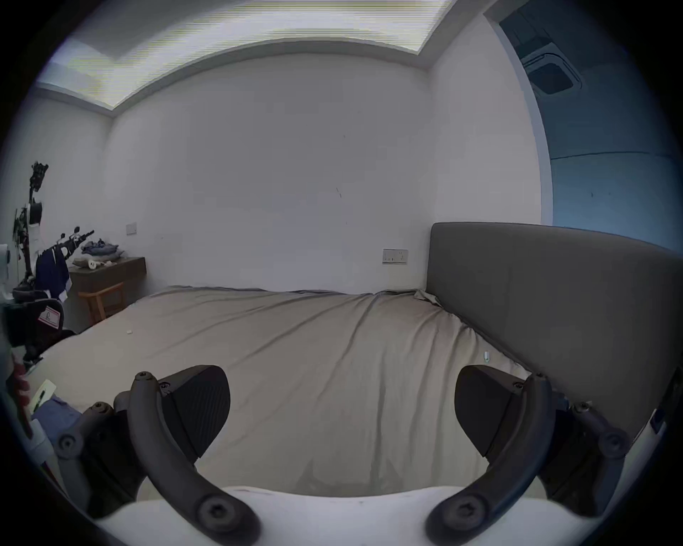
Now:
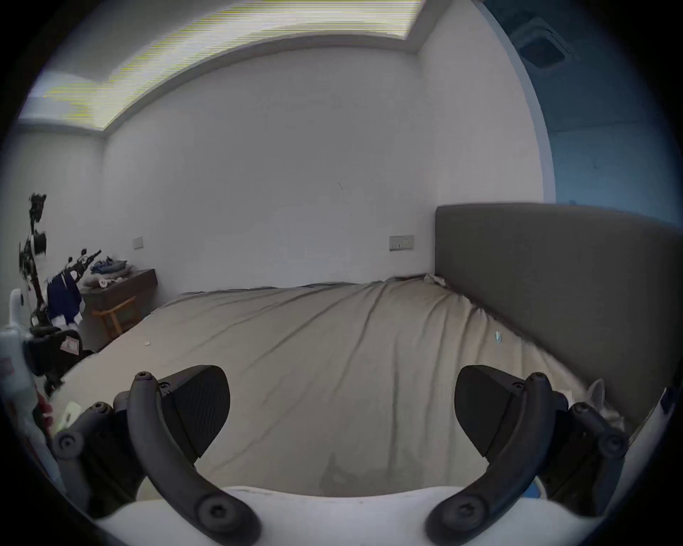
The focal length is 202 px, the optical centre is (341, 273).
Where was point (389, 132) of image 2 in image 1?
[393, 146]
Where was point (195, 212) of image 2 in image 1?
[193, 205]
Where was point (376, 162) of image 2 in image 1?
[377, 175]
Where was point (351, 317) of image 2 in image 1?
[339, 326]
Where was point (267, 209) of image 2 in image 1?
[265, 210]
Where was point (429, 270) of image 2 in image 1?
[420, 286]
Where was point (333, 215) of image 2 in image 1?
[329, 224]
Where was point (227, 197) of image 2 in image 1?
[226, 194]
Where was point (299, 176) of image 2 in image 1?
[300, 181]
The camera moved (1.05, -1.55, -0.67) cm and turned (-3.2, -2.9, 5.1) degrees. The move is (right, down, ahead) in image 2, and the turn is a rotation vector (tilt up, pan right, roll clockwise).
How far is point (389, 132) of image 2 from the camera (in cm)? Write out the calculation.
Match in image 1: (393, 146)
Lens distortion: too large to triangulate
Estimated depth ≈ 110.2 cm
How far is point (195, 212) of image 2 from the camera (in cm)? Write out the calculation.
Match in image 1: (193, 205)
Lens distortion: too large to triangulate
Estimated depth ≈ 118.0 cm
